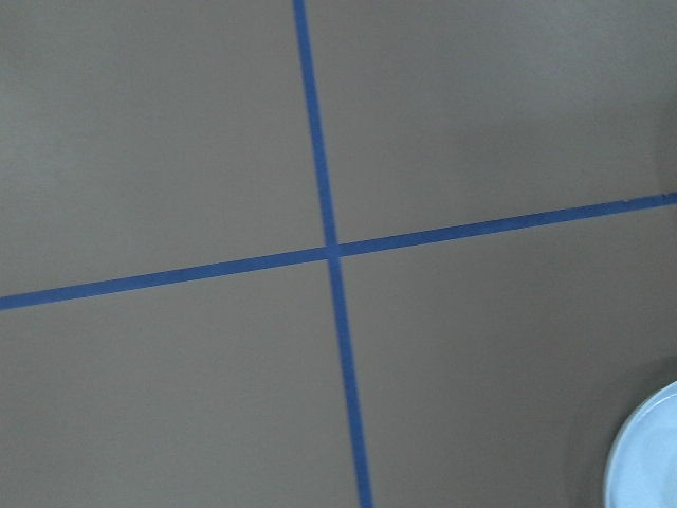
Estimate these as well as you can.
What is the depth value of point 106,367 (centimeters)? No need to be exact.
37cm
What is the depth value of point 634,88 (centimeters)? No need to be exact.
40cm
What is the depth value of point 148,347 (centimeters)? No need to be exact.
37cm
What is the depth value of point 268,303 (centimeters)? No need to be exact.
37cm
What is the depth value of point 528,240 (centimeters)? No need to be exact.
38cm
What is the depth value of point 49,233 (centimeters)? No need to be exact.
38cm
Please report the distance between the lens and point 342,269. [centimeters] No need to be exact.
38cm
